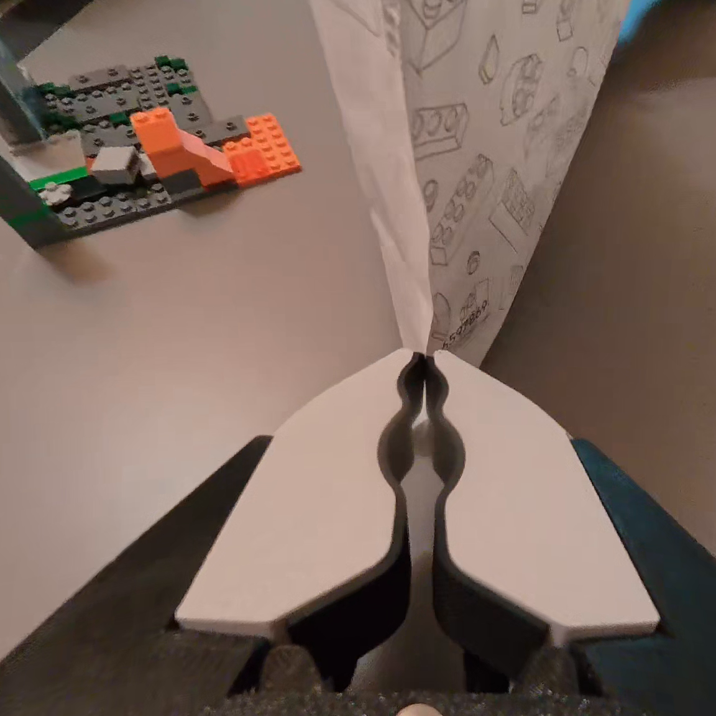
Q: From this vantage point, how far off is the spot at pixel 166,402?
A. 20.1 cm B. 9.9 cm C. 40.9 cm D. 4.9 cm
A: A
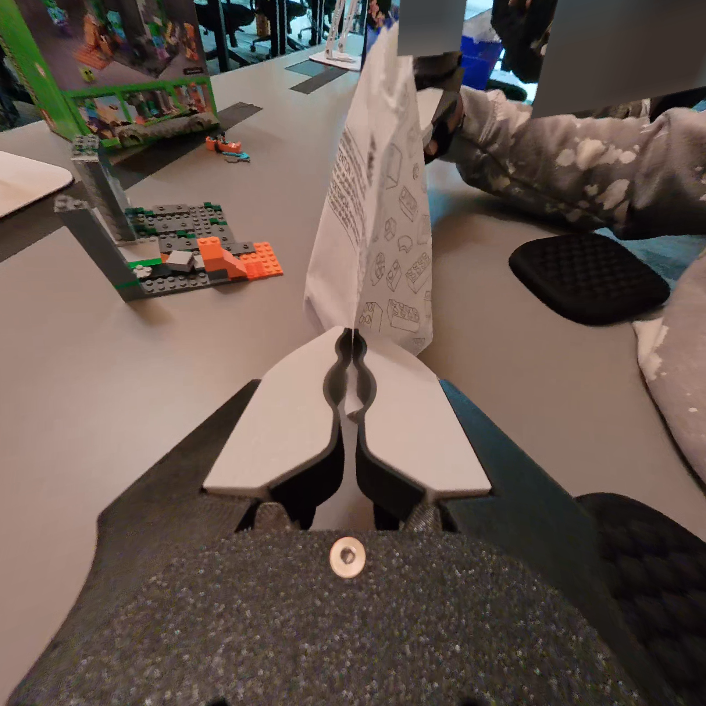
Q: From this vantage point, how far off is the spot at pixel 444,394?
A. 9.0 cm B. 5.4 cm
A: A
